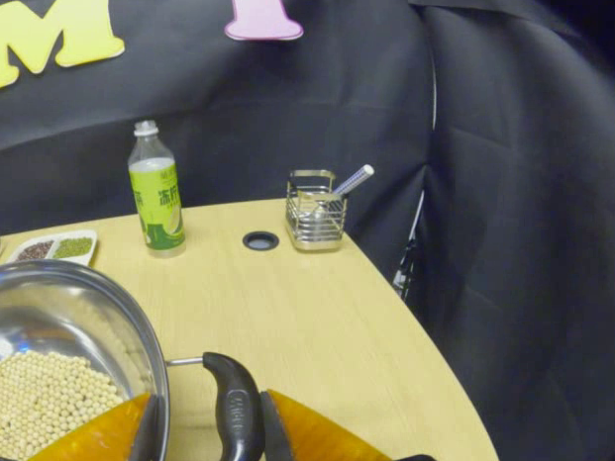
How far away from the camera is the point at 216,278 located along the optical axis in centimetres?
39.7

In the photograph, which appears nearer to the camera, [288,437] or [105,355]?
[288,437]

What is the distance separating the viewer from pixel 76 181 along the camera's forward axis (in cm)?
56.1

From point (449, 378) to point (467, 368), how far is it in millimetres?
535

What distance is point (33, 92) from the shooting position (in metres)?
0.434

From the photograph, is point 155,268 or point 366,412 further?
point 155,268

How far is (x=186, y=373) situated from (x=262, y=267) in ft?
0.664

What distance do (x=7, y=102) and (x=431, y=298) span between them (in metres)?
1.197

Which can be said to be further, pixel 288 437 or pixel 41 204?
pixel 41 204

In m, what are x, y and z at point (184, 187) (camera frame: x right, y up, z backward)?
(-0.269, 0.116, -0.678)

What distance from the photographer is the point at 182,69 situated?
55.9 cm

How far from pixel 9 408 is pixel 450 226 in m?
0.875

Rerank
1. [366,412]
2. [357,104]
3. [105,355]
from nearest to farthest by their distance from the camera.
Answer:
[105,355]
[366,412]
[357,104]

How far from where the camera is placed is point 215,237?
1.612 feet

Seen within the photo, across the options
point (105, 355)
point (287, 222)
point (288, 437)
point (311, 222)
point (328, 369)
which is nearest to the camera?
point (288, 437)

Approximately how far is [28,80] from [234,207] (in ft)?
1.861

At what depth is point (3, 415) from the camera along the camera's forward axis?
110mm

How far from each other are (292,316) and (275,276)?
81 millimetres

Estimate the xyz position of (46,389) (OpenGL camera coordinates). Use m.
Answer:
(-0.180, -0.129, -0.144)

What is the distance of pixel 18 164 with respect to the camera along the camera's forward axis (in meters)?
0.475

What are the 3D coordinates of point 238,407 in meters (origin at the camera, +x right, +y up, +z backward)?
(-0.024, -0.084, -0.114)

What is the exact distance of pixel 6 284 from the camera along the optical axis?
0.170 m

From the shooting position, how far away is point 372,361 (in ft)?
0.969
